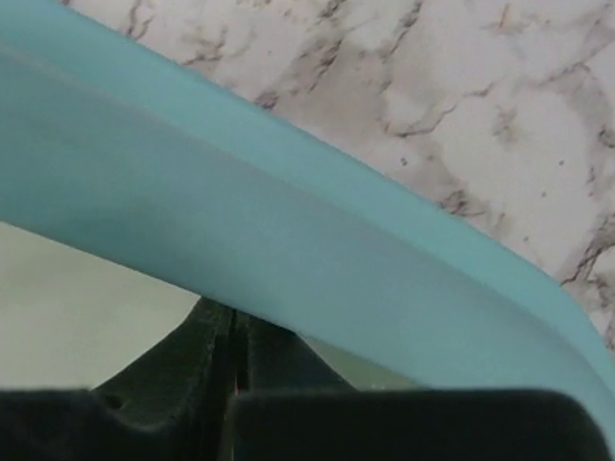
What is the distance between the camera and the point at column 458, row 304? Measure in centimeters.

About 12.3 centimeters.

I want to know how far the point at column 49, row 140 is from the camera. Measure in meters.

About 0.092 meters.

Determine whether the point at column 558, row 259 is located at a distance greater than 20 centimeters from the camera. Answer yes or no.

Yes.

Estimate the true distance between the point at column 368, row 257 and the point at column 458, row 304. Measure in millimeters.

About 23 millimeters.

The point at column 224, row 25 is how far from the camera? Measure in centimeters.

About 22.4 centimeters.

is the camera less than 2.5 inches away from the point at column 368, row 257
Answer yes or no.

No.

